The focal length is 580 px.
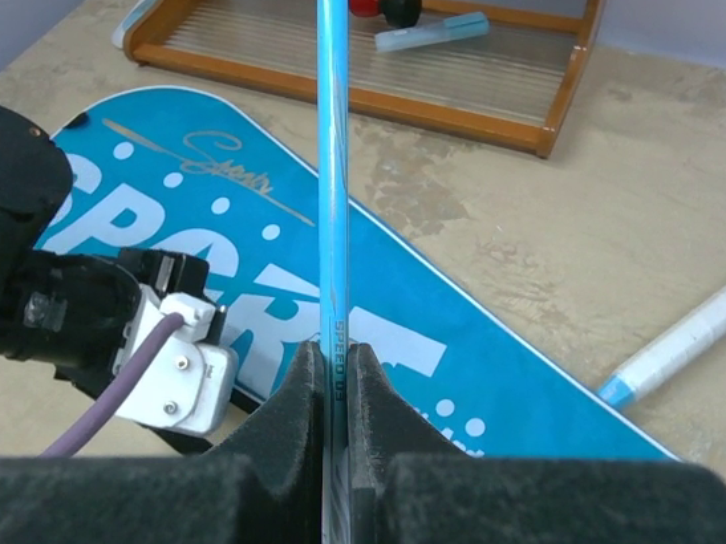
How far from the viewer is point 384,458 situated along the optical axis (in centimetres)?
7.6

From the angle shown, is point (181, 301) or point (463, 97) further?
point (463, 97)

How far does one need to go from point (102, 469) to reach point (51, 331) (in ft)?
0.91

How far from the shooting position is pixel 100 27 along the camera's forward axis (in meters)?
0.74

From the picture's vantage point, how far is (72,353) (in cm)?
28.9

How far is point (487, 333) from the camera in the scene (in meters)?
0.42

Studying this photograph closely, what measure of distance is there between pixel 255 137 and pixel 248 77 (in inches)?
3.20

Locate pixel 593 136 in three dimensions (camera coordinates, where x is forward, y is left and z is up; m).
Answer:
(0.546, -0.214, 0.126)

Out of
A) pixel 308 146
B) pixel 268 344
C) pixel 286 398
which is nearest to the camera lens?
pixel 286 398

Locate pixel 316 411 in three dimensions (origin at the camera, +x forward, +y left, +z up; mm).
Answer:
(98, 8, -24)

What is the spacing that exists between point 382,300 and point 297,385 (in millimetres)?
346

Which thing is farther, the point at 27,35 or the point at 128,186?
the point at 27,35

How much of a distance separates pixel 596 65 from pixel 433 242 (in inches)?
10.87

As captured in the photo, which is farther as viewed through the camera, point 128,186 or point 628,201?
point 128,186

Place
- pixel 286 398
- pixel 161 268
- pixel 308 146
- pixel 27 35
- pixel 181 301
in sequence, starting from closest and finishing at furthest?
pixel 286 398
pixel 181 301
pixel 161 268
pixel 308 146
pixel 27 35

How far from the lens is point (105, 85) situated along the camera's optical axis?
2.209 ft

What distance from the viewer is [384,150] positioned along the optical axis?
56.4cm

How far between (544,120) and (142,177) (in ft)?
1.26

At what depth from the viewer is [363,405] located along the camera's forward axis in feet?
0.32

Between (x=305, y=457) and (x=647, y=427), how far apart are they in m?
0.38

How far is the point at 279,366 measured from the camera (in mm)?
439

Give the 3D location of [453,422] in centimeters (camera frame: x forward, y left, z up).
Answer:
(39.3, -6.1, -10.3)

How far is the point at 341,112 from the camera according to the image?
0.431 feet
